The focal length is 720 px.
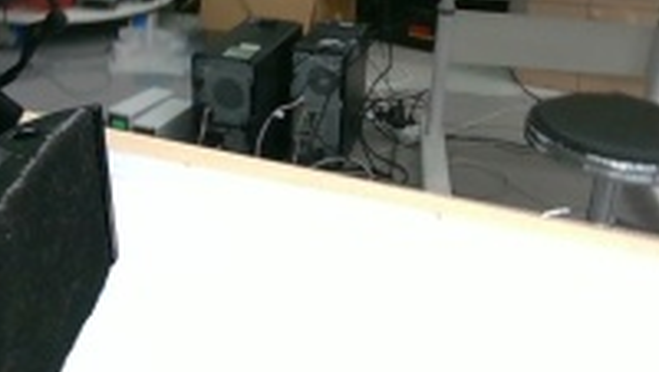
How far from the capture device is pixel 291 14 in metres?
2.751

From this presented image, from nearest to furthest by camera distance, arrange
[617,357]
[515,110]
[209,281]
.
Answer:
[617,357]
[209,281]
[515,110]

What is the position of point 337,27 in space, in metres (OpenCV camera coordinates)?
(0.024, -0.475, 2.113)

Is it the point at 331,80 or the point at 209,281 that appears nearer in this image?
the point at 209,281

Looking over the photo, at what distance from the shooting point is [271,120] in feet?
6.083

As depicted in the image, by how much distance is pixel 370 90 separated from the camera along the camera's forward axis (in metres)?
2.611

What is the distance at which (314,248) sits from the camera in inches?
18.59

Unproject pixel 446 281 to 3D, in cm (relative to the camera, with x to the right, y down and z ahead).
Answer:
(7.1, 5.8, 44.8)

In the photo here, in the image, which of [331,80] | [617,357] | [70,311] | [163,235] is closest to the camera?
[70,311]

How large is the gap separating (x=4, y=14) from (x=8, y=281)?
10.353 feet

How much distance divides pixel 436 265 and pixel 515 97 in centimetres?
233.7

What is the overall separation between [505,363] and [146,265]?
0.217 m

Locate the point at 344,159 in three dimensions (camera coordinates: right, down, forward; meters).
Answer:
(0.041, -0.078, 2.027)

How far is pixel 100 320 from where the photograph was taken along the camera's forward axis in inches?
15.68

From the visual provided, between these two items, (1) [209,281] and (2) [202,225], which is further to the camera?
(2) [202,225]

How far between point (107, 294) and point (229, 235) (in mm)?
92

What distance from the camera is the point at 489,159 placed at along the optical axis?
2.178 m

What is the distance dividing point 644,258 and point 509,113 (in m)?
2.120

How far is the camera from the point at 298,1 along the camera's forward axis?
8.901ft

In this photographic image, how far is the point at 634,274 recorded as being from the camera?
462mm

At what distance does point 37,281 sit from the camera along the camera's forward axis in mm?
80

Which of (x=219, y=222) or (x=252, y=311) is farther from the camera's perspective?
(x=219, y=222)

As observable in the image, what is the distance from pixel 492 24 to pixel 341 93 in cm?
47.0
